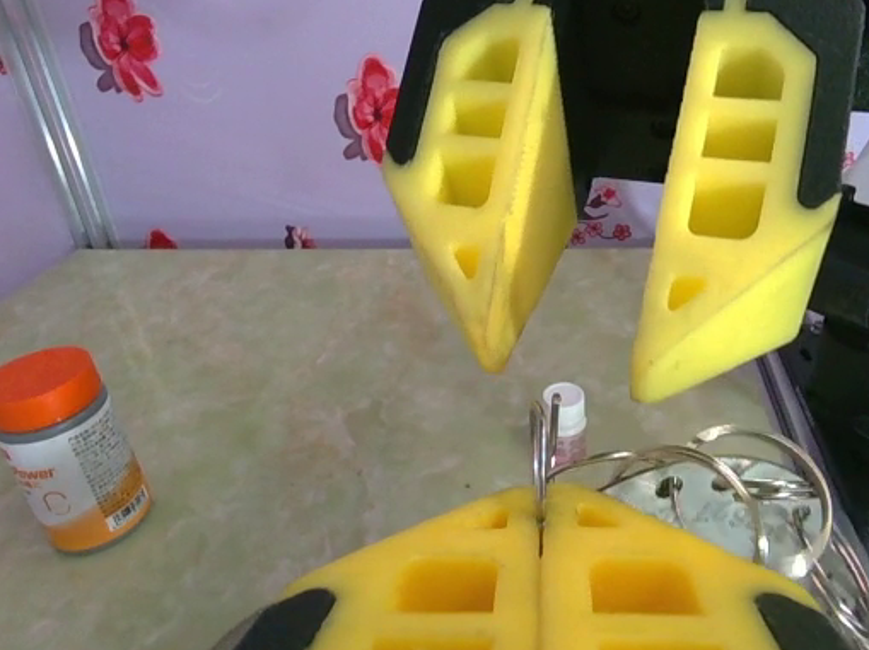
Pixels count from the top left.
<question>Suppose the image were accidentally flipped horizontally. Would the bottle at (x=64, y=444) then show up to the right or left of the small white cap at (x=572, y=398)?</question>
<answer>Right</answer>
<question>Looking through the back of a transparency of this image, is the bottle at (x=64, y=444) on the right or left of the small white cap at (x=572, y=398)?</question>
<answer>Right</answer>
